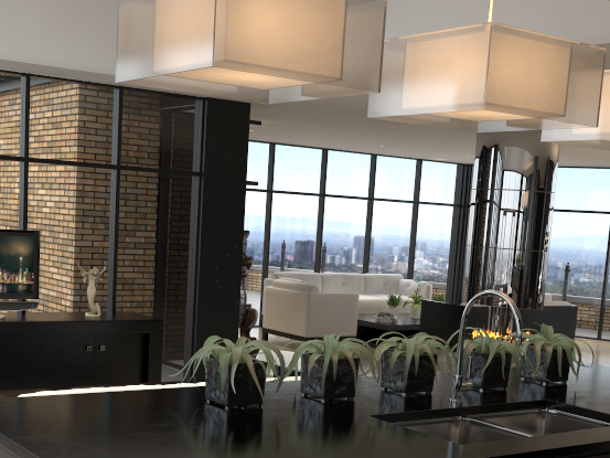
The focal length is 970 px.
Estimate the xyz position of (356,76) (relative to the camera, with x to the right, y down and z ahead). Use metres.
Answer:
(0.14, -0.41, 2.73)

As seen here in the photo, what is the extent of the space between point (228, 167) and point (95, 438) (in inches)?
277

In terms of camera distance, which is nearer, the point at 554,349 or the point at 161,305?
the point at 554,349

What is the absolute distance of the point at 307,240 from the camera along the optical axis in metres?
15.2

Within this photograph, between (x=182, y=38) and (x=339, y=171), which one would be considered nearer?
(x=182, y=38)

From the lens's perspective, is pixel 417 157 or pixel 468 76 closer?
pixel 468 76

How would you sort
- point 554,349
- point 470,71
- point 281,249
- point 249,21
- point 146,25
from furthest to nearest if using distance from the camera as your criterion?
1. point 281,249
2. point 554,349
3. point 470,71
4. point 146,25
5. point 249,21

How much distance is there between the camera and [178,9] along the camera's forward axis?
8.55 feet

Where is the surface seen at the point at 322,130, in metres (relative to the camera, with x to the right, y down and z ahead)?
(0.21, -1.18, 12.21)

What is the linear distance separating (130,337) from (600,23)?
4554mm

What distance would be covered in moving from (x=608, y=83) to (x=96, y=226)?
589 cm

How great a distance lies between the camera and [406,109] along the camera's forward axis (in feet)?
10.8

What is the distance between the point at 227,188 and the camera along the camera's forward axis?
950cm

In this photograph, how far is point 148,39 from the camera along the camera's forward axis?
2.73 metres

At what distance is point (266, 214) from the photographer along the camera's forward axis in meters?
14.7

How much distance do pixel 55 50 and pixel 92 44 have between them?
1.04 feet

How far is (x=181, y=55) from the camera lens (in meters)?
2.58

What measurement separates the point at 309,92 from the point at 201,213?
6392mm

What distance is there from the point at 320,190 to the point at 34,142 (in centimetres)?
730

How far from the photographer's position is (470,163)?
1699 centimetres

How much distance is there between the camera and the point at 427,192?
1663cm

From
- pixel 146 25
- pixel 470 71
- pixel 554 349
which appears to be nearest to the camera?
pixel 146 25

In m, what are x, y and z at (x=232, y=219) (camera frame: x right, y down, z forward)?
(-0.71, -0.09, 9.54)
